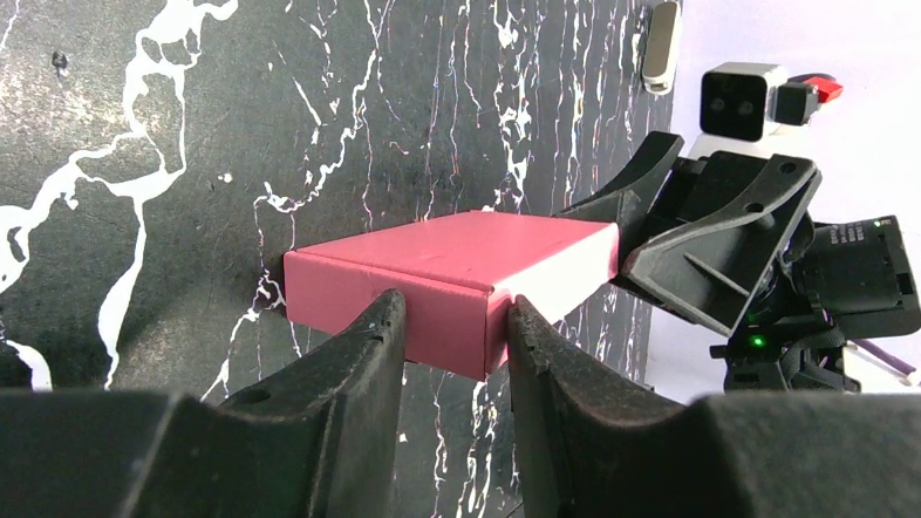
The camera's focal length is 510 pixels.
Operator: Looking down the gripper's axis, how far ahead of the tips is the pink paper box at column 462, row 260? In inches, please.
Robot: 0.7 inches.
